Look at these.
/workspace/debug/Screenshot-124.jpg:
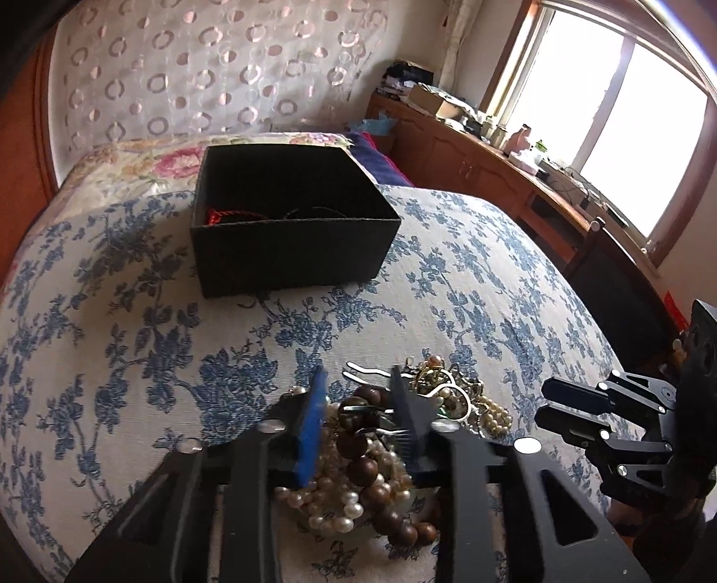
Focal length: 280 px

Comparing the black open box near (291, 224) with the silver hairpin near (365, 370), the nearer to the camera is the black open box.
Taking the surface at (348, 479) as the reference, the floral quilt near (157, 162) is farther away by 65.3cm.
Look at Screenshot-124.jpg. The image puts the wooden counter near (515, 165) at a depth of 110.3cm.
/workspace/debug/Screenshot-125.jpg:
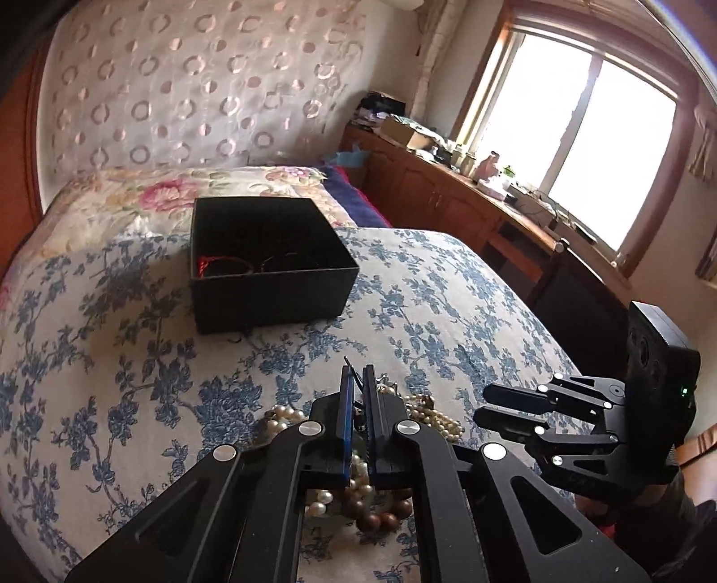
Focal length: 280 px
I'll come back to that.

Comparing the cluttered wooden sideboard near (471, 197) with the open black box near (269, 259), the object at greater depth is the cluttered wooden sideboard.
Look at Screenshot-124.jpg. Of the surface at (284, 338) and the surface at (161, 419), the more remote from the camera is the surface at (284, 338).
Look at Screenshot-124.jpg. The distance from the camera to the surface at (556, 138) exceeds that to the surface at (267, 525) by 111.8cm.
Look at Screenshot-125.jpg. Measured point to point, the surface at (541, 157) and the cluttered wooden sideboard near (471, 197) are 71.2cm apart.
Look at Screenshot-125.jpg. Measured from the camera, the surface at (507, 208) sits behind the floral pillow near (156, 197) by 42.5cm.
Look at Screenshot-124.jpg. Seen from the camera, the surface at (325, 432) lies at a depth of 11.3cm.
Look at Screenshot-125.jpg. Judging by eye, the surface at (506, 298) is 39.1cm from the camera.
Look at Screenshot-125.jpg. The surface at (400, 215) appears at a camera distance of 169.6cm.
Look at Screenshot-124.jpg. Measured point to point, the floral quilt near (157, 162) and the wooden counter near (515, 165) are 162.8cm apart.
